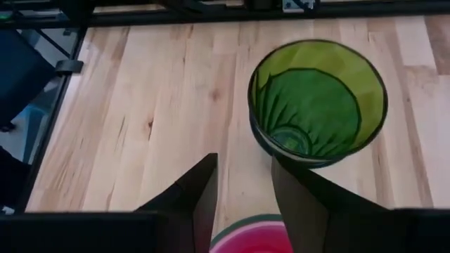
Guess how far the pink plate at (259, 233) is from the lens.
I'd estimate 8.5 inches.
